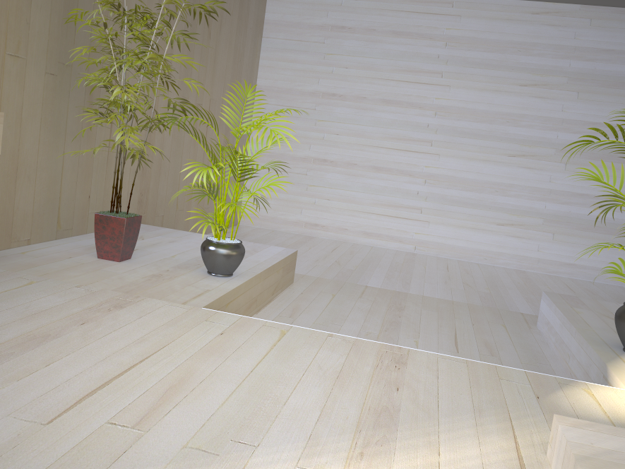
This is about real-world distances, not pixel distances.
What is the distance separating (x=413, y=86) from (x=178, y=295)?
5082 millimetres

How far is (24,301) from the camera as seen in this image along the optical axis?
103 inches

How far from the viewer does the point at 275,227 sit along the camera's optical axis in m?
7.83

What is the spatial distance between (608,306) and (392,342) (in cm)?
167

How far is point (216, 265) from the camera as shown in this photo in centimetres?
352

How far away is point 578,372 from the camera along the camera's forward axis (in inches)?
131

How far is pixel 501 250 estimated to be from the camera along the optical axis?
7337mm

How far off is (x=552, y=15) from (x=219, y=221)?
5.21m

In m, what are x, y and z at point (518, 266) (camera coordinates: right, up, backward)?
(2.37, -0.37, -7.32)

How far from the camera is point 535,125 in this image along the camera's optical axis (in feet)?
23.4

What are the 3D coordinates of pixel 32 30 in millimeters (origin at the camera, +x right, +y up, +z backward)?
(-1574, 1143, -3425)

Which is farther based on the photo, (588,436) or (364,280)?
(364,280)

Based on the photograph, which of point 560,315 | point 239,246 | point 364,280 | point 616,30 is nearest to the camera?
point 239,246

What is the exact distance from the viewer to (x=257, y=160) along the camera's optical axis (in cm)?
779

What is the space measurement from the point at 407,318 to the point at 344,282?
3.22ft

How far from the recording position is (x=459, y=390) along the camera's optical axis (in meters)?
2.30

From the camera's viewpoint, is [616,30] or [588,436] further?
[616,30]

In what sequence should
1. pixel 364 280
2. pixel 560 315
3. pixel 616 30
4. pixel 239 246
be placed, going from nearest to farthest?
pixel 239 246 < pixel 560 315 < pixel 364 280 < pixel 616 30

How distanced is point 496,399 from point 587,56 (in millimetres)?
5838

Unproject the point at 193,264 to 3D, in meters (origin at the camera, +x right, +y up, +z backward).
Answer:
(-0.73, -0.18, -3.83)

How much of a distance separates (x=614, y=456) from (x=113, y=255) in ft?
9.14

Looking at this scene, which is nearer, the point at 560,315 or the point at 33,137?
the point at 33,137

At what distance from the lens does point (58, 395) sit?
1.78m
